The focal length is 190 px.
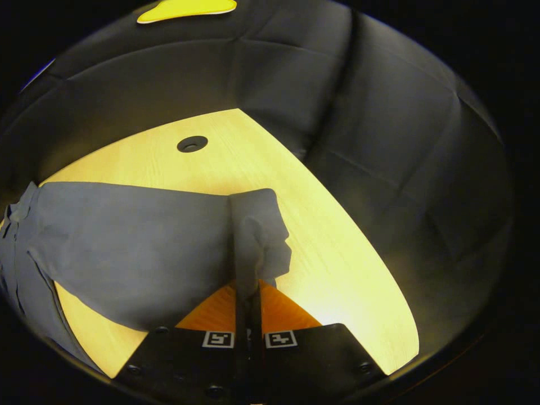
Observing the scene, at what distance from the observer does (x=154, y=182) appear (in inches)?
9.03

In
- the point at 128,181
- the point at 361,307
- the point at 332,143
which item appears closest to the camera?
the point at 361,307

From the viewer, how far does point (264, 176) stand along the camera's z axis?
10.22 inches

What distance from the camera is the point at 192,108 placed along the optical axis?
0.338 meters

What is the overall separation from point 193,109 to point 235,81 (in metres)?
0.125

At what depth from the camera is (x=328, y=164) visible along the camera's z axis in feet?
1.692

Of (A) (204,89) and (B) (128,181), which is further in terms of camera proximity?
(A) (204,89)

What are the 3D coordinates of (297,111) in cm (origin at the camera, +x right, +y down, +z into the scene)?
(8.7, -29.4, 45.2)

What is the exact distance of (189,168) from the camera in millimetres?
255

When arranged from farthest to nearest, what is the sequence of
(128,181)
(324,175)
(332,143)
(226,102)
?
(324,175)
(332,143)
(226,102)
(128,181)

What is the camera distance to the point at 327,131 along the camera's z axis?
0.464 meters

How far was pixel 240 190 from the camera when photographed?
0.780 ft

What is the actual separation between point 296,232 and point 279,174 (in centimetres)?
10.5

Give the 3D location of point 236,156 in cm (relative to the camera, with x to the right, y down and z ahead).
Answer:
(-5.3, -8.5, 28.2)

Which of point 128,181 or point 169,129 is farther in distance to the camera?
point 169,129

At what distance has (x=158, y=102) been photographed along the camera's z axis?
0.271 m

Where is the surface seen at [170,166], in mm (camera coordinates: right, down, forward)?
(-157, -67, 253)

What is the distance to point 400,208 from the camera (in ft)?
1.422

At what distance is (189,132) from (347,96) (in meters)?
0.400

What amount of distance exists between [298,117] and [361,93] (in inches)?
8.21

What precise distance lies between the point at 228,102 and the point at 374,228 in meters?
0.592

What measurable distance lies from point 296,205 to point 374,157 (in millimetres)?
344

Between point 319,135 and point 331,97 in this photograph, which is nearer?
point 331,97
